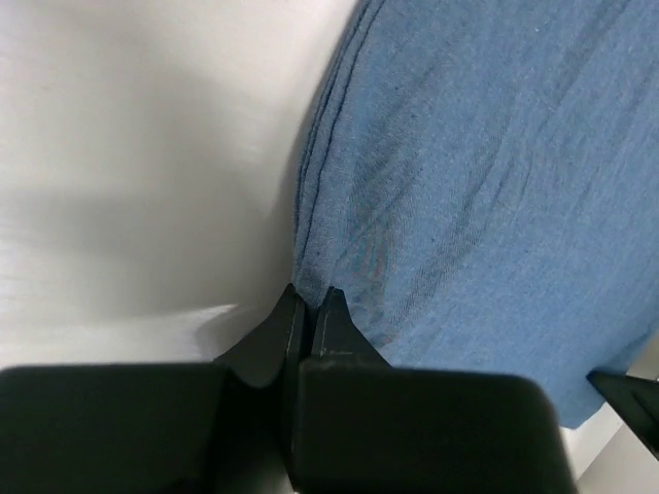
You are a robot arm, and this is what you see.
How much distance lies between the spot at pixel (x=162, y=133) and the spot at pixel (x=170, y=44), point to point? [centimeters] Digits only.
2.1
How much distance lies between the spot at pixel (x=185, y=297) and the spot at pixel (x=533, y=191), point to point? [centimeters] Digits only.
16.2
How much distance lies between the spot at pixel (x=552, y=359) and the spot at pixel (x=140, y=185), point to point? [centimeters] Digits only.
31.6
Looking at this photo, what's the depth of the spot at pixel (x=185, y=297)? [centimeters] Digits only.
12.7
